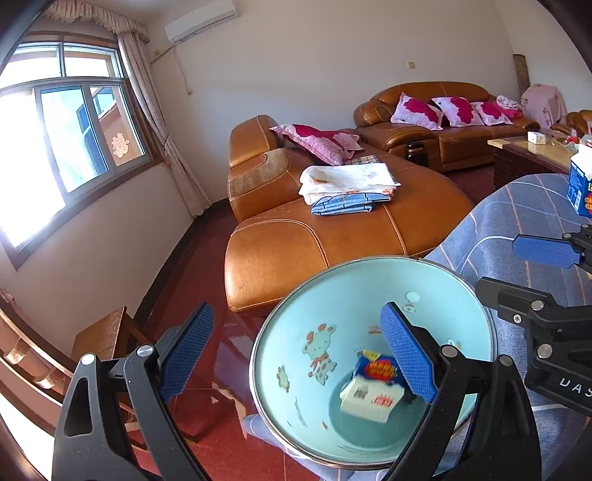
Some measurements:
Q1. pale blue cartoon-printed waste bin visible?
A1. yes

Q2. If I'm looking through this camera, how far away is the spot at pixel (126, 269)?
A2. I'd estimate 1.24 metres.

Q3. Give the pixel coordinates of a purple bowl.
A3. I don't see any purple bowl in this image.

